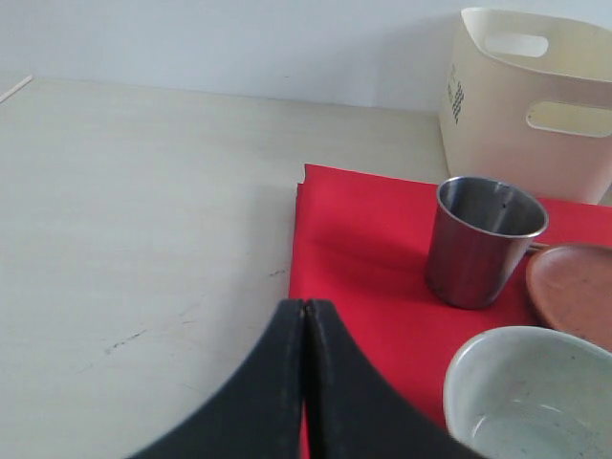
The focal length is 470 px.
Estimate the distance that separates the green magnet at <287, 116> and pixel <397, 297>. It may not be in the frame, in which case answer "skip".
skip
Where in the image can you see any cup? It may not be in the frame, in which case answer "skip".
<483, 239>
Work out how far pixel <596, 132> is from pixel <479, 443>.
41.8 centimeters or so.
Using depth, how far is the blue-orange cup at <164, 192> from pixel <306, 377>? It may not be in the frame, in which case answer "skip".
skip
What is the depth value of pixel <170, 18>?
The depth is 61.2 centimeters.
